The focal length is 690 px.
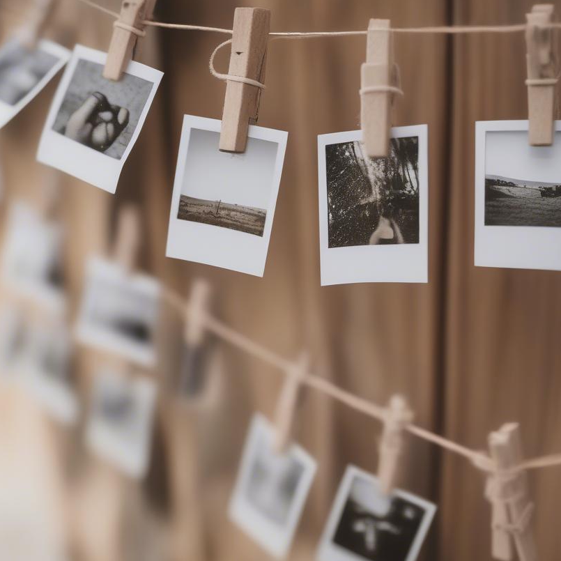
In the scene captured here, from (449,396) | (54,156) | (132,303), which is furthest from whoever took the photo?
(132,303)

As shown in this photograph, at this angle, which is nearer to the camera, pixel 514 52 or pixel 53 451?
pixel 514 52

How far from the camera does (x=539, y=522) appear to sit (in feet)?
2.54

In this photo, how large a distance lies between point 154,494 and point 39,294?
0.34 meters

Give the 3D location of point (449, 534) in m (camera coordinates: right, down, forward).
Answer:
(0.20, 0.30, 0.83)

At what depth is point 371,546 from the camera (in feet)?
2.63

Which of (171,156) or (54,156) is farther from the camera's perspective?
(171,156)

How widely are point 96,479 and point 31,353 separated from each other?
0.71 ft

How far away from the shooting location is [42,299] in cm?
104

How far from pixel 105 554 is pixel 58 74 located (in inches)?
28.0

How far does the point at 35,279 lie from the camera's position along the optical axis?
103 centimetres

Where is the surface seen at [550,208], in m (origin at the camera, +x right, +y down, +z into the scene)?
(0.22, -0.06, 0.56)

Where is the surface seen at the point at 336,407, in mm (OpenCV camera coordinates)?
(71, 158, 867)

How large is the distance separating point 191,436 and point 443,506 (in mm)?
364

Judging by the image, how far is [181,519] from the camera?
3.39 feet

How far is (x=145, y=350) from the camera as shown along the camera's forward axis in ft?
3.23

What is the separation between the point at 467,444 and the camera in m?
0.78

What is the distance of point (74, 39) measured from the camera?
89 cm

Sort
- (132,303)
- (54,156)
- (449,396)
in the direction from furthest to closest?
(132,303), (449,396), (54,156)

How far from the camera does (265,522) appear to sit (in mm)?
883

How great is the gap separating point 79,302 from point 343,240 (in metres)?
0.54

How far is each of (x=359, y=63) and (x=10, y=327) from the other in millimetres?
680
